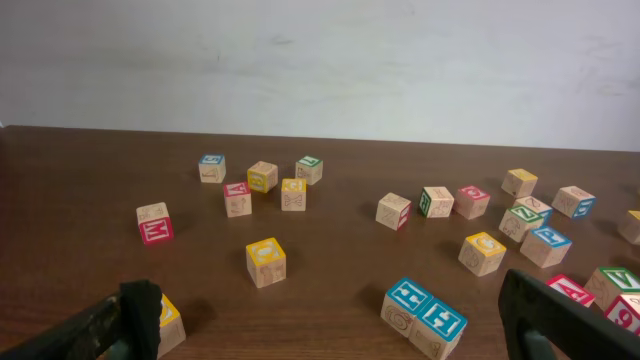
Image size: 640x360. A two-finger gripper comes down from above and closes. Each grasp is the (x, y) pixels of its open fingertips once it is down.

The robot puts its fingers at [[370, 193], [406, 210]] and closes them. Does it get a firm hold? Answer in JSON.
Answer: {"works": false, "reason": "slips"}

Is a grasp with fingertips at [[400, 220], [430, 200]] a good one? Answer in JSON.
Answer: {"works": false, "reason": "finger_hits_object"}

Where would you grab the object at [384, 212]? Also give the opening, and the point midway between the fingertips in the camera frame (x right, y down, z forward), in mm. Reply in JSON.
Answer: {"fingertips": [[374, 208], [411, 226]], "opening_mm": 53, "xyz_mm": [91, 46, 411]}

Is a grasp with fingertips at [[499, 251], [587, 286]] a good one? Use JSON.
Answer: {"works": false, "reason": "slips"}

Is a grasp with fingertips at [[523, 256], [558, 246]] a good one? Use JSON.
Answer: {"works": true}

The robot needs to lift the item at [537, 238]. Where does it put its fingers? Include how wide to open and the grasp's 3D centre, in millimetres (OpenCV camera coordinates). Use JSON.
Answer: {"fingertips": [[502, 238], [584, 267]], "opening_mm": 84, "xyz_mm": [253, 82, 369]}

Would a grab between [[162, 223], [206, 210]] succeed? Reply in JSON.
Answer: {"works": false, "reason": "finger_hits_object"}

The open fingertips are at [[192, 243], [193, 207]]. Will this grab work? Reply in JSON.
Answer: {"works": false, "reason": "misses"}

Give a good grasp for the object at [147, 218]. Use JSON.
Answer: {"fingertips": [[131, 235], [179, 223]]}

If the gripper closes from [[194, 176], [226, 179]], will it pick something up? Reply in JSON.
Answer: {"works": true}

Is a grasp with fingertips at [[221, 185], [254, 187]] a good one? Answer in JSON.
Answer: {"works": false, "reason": "misses"}

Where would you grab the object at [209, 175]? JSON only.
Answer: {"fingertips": [[195, 173], [231, 174]]}

